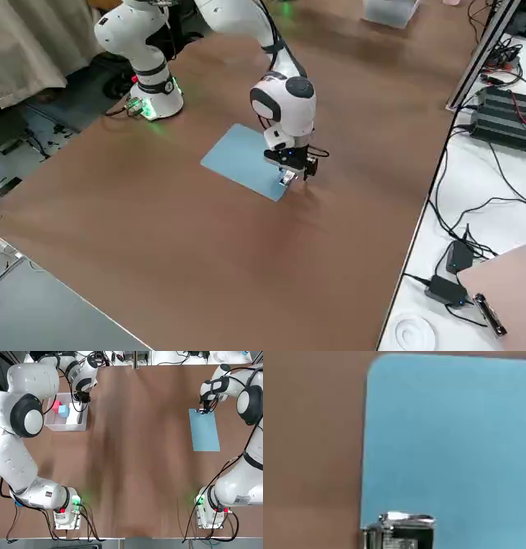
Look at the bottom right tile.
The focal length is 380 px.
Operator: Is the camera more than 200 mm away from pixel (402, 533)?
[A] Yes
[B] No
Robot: B
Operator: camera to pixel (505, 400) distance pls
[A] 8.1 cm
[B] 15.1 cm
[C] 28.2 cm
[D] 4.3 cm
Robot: B
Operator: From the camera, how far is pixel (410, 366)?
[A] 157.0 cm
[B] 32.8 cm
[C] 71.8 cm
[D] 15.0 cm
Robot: D
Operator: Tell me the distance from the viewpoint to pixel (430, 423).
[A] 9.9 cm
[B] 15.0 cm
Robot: B
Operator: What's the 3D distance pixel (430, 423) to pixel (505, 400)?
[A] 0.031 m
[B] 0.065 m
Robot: A
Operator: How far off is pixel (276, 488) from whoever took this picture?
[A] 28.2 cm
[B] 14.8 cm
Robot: B
